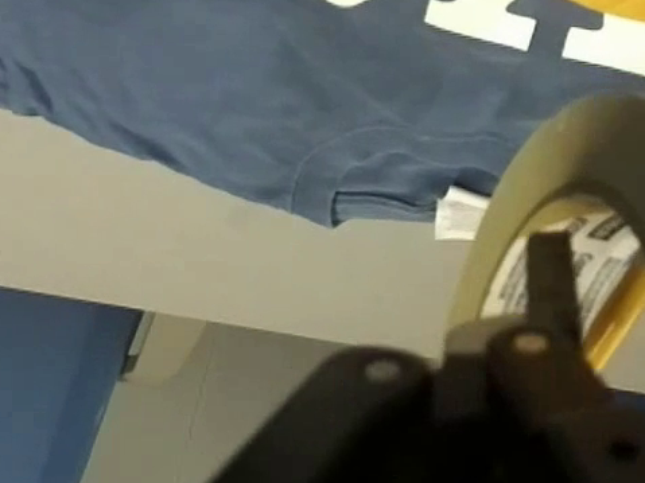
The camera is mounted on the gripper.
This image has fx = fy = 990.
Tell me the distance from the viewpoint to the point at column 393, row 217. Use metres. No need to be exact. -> roughly 0.48 metres
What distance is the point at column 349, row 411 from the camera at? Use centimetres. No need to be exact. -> roughly 11 centimetres
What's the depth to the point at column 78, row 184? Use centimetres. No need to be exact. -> roughly 53 centimetres
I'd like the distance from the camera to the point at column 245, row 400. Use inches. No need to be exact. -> roughly 70 inches
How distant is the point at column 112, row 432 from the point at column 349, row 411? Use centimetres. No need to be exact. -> roughly 167 centimetres
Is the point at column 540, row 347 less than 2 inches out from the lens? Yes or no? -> no
